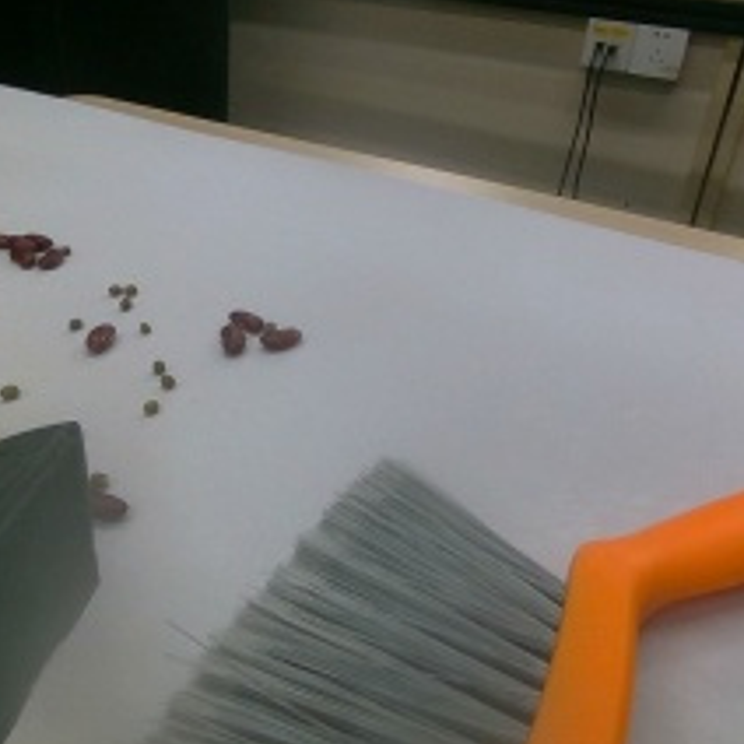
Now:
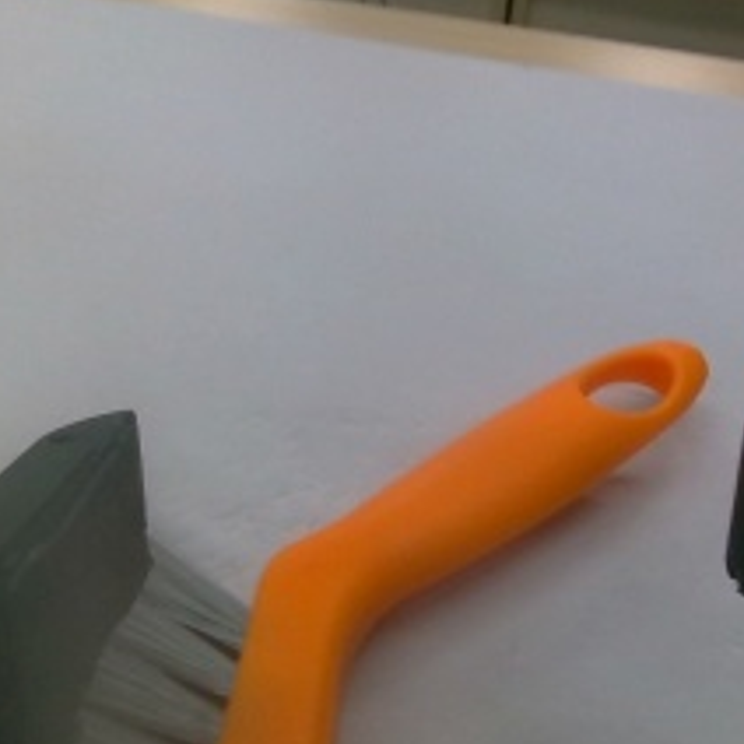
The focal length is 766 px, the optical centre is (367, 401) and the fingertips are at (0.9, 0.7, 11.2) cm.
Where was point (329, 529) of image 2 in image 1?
[618, 538]
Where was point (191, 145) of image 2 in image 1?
[465, 283]
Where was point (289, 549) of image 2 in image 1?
[591, 543]
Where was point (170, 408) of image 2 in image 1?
[468, 454]
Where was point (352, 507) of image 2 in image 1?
[631, 531]
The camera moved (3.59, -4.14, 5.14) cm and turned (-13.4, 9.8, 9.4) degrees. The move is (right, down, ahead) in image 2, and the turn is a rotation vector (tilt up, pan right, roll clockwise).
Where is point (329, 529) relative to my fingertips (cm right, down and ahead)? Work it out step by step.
In image 1: (618, 538)
Lens distortion: small
Without the rotation = (618, 538) rotated by (13.4, -9.8, -9.4) degrees = (481, 326)
Parallax in y = 326 - 529 = -203 px
Pixels from centre = 326 - 401 = -75 px
Depth = (focal length * move down - pixels from centre * move ahead) / parallax = (766 * (-4.14) - (-75) * 5.14) / (-203) = (-3171.24 - (-385.5)) / (-203) = -2785.74 / (-203) = 13.7 cm
Right of the camera = (x - centre x) * depth / focal length = (329 - 367) * 13.7 / 766 = -0.7 cm
Down from the camera = (y - centre y) * depth / focal length = (529 - 401) * 13.7 / 766 = 2.3 cm
Offset = (right, down, depth) - fingertips = (-0.7, 2.3, 13.7) - (0.9, 0.7, 11.2) = (-1.6, 1.6, 2.5) cm
Between the fingers? no
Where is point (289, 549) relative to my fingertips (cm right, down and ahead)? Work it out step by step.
In image 1: (591, 543)
Lens distortion: small
Without the rotation = (591, 543) rotated by (13.4, -9.8, -9.4) degrees = (457, 335)
Parallax in y = 335 - 549 = -214 px
Pixels from centre = 335 - 401 = -66 px
Depth = (focal length * move down - pixels from centre * move ahead) / parallax = (766 * (-4.14) - (-66) * 5.14) / (-214) = (-3171.24 - (-339.24)) / (-214) = -2832 / (-214) = 13.2 cm
Right of the camera = (x - centre x) * depth / focal length = (289 - 367) * 13.2 / 766 = -1.3 cm
Down from the camera = (y - centre y) * depth / focal length = (549 - 401) * 13.2 / 766 = 2.6 cm
Offset = (right, down, depth) - fingertips = (-1.3, 2.6, 13.2) - (0.9, 0.7, 11.2) = (-2.2, 1.9, 2.0) cm
Between the fingers? no
